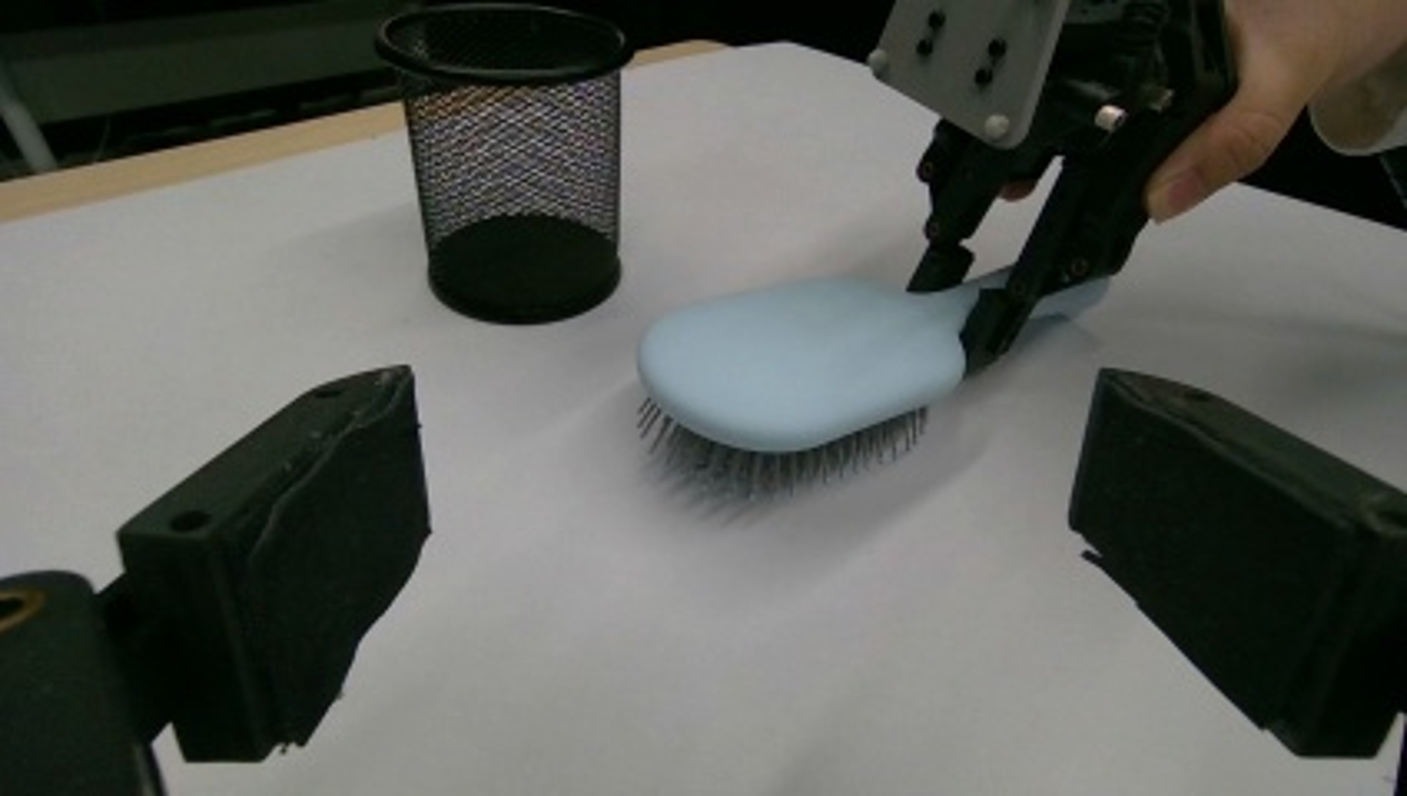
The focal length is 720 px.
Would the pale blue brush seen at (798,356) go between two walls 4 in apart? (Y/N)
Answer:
Y
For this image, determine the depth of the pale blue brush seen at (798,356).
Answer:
22.7 cm
